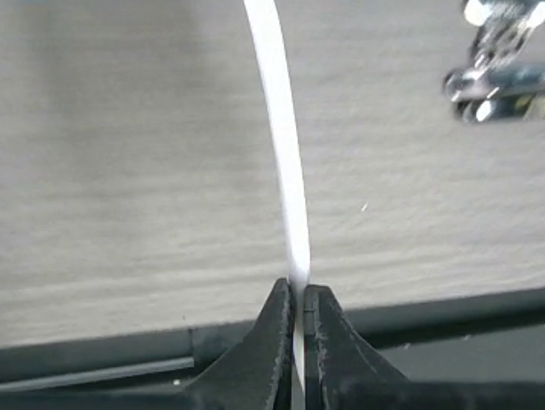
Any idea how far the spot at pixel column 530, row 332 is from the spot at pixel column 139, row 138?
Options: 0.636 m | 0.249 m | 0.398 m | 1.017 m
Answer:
0.249 m
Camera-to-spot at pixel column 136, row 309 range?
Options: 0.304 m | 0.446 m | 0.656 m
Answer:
0.304 m
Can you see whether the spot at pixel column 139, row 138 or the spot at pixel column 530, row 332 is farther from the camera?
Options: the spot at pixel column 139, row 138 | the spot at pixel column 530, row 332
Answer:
the spot at pixel column 530, row 332
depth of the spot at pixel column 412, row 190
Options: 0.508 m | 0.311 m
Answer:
0.311 m
